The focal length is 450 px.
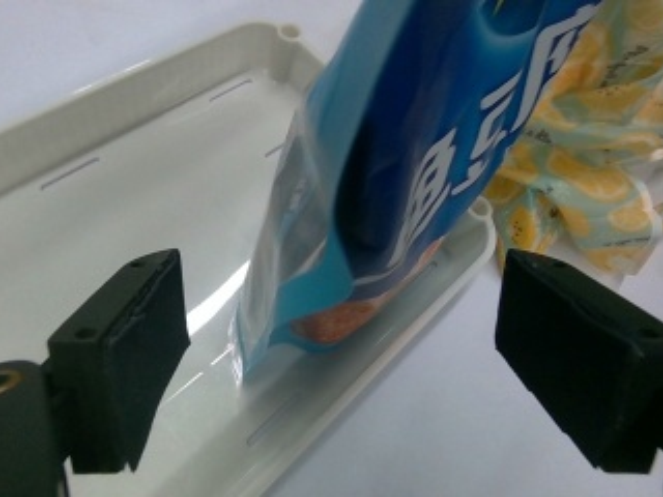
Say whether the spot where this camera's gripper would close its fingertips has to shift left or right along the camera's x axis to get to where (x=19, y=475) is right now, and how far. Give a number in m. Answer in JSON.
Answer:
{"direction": "left", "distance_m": 0.034}

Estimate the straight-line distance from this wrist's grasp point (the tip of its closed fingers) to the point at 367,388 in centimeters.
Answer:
14.2

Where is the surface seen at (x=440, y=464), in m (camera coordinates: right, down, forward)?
(0.055, 0.111, 0.233)

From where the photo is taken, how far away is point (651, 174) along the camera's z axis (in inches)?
14.45

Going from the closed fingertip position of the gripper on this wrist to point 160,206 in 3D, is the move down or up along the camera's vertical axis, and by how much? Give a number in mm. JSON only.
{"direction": "up", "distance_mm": 32}

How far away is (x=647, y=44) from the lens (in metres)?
0.280

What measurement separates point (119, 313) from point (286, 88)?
0.271 m

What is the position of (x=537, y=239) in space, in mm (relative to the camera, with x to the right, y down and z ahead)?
(132, -6, 298)

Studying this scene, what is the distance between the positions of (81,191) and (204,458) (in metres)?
0.158

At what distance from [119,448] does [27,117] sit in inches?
8.59

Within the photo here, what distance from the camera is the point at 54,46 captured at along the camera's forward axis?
0.280 meters

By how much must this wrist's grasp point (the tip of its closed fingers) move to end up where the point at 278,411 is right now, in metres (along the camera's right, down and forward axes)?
(-0.028, 0.074, 0.109)

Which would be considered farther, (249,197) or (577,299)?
(249,197)

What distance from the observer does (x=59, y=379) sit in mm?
62

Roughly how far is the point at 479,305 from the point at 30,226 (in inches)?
10.22

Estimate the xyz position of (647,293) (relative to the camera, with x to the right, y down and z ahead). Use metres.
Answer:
(0.214, 0.030, 0.320)

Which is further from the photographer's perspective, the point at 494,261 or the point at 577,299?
the point at 494,261

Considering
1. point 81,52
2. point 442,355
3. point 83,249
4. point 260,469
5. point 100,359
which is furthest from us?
point 81,52

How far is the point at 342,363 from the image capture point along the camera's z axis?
0.241 metres

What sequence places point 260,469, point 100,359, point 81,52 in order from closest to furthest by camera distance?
point 100,359 < point 260,469 < point 81,52

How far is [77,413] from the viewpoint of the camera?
64 mm

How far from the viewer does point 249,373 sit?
226 mm

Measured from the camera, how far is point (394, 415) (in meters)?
0.237

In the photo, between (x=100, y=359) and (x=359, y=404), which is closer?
(x=100, y=359)

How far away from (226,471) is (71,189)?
0.563ft

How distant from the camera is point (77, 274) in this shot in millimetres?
224

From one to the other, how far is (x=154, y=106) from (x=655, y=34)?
0.992 feet
